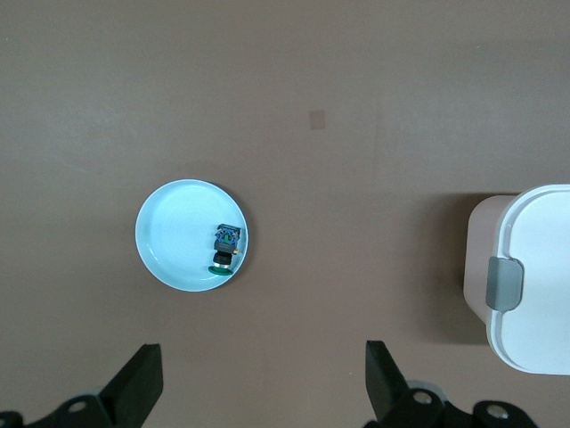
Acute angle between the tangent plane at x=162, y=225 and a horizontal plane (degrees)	2
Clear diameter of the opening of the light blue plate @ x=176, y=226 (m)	0.17
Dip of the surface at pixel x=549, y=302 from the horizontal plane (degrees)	0
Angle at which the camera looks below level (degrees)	82
